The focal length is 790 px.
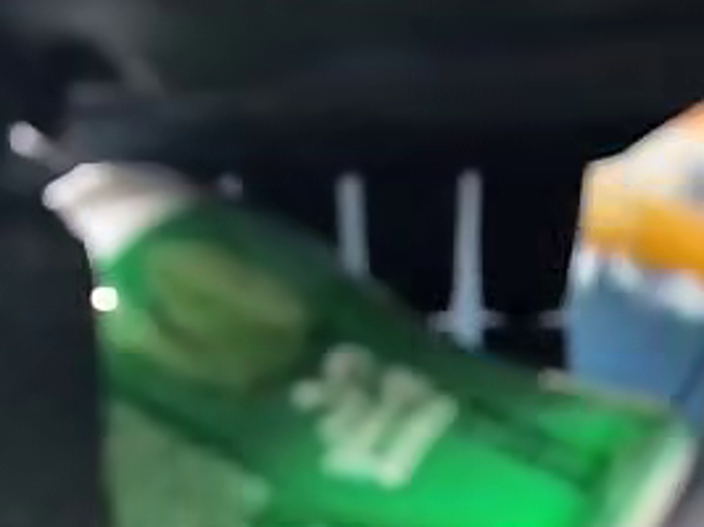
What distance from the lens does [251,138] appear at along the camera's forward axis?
0.077 m

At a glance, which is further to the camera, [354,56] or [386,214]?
[386,214]

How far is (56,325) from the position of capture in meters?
0.069

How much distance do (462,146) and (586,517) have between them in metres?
0.038

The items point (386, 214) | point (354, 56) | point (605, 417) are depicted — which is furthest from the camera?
point (386, 214)

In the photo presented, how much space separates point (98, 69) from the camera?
0.207 feet

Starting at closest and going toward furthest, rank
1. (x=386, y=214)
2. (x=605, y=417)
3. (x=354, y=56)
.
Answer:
1. (x=354, y=56)
2. (x=605, y=417)
3. (x=386, y=214)

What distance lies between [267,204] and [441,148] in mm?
30

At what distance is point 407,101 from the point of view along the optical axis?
0.063 metres

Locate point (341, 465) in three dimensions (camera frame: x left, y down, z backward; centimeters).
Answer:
(0.1, 2.1, -8.2)

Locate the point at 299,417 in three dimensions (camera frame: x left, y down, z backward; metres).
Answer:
(0.006, 0.017, -0.087)

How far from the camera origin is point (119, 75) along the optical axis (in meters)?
0.063

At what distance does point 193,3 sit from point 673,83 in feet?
0.118

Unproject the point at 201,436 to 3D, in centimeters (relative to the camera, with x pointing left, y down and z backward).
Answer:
(1.6, 1.9, -8.7)

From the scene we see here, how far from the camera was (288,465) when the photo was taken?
8.3 centimetres

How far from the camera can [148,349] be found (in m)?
0.089

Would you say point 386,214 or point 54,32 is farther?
point 386,214

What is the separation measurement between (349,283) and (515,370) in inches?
0.92

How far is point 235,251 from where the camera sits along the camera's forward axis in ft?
0.306

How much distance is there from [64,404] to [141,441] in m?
0.018

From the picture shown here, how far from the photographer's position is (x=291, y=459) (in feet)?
0.275

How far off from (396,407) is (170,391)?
2.5cm

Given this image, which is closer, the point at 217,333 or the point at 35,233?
the point at 35,233
